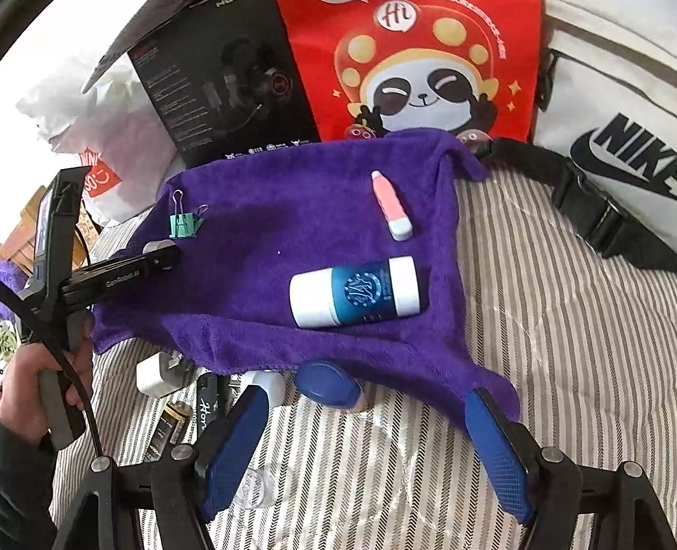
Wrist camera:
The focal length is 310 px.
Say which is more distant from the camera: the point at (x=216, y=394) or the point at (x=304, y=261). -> The point at (x=304, y=261) is the farther one.
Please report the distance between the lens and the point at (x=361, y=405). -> The depth is 15.9 cm.
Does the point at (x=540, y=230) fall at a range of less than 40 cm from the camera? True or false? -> true
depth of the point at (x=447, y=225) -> Around 19.2 cm.
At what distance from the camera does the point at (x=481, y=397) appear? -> 8.9 cm from the camera.
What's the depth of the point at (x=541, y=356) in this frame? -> I'd estimate 15.5 cm.
